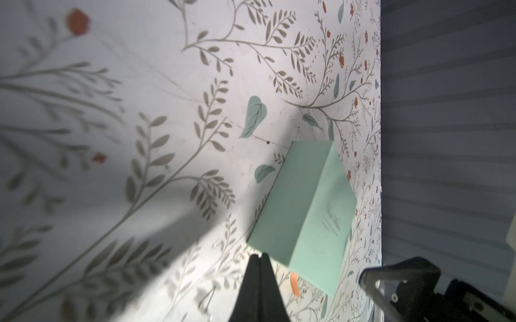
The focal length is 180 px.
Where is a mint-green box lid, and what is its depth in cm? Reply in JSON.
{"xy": [301, 229], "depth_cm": 11.3}
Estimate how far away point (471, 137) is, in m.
0.35
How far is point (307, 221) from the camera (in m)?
0.12
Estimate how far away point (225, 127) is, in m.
0.11
